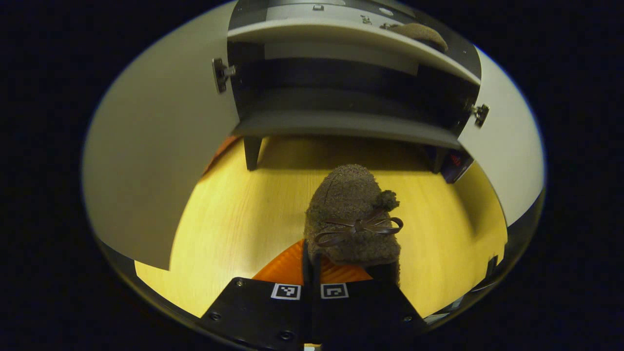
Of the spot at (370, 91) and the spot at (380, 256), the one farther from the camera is the spot at (370, 91).
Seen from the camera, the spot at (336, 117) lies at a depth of 25.4 cm.
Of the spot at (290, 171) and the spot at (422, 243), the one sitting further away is the spot at (290, 171).
